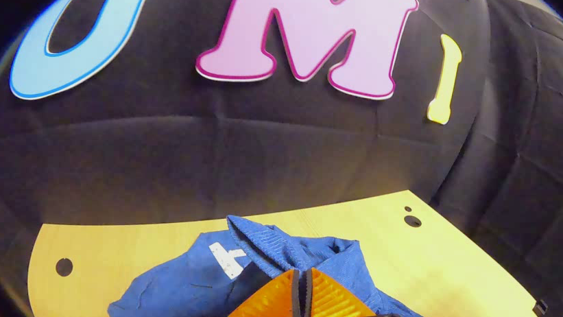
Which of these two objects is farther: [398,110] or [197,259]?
[398,110]

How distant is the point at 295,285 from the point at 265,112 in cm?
29.9

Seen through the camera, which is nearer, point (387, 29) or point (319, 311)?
point (319, 311)

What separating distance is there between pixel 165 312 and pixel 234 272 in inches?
5.59

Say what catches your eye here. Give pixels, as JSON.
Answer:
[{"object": "sleeve", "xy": [273, 245]}]

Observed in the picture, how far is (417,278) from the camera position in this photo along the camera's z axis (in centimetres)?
30.9

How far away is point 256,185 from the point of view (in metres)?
0.421

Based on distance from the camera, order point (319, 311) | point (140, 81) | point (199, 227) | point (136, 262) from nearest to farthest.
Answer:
point (319, 311)
point (140, 81)
point (136, 262)
point (199, 227)

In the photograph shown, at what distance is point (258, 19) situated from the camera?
0.822 feet

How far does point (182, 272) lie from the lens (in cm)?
28.5

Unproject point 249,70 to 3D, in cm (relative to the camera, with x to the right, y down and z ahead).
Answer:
(-4.8, -14.6, 29.4)

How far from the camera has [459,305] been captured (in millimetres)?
224

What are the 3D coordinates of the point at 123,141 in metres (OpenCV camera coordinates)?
(-0.254, -0.039, 0.285)

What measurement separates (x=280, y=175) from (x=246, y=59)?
0.809 feet

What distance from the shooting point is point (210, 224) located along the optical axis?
44.2 cm

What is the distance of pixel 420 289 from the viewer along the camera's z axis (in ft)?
0.925

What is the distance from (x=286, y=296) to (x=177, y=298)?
0.864 feet

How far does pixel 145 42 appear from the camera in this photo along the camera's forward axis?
0.221 meters
